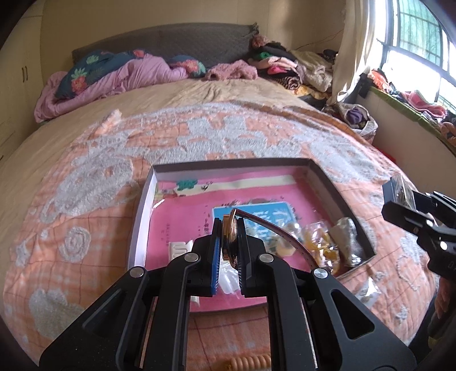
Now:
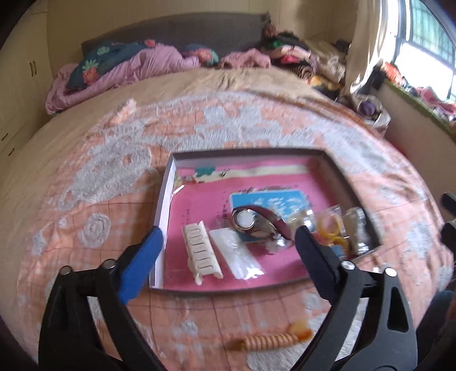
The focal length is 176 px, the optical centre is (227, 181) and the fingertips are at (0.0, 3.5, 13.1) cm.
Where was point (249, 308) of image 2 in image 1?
[234, 328]
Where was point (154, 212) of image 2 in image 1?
[132, 227]
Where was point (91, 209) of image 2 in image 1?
[72, 222]
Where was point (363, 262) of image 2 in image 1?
[357, 273]
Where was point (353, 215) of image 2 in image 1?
[343, 225]
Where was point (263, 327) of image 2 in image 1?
[250, 347]
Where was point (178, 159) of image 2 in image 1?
[159, 171]
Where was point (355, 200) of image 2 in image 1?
[345, 209]
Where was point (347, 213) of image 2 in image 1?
[338, 224]
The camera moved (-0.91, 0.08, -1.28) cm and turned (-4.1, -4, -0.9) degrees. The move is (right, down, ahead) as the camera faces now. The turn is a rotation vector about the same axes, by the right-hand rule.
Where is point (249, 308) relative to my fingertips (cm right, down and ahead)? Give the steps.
Match in image 1: (234, 328)
Lens distortion: too large to triangulate
Depth ≈ 15.9 cm
Right of the camera ≈ 2.4 cm
Down from the camera ≈ 14.2 cm
From the fingertips = (right, down, depth) - fingertips = (2.4, 14.2, 15.9) - (0.0, 3.5, 13.1) = (2.4, 10.7, 2.8) cm
Between the fingers? no
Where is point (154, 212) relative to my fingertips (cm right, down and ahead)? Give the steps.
Match in image 1: (132, 227)
Lens distortion: too large to triangulate
Depth ≈ 24.6 cm
Right of the camera ≈ -11.0 cm
Down from the camera ≈ 4.6 cm
From the fingertips = (right, down, depth) - fingertips = (-11.0, 4.6, 24.6) - (0.0, 3.5, 13.1) = (-11.0, 1.1, 11.5) cm
Between the fingers? no
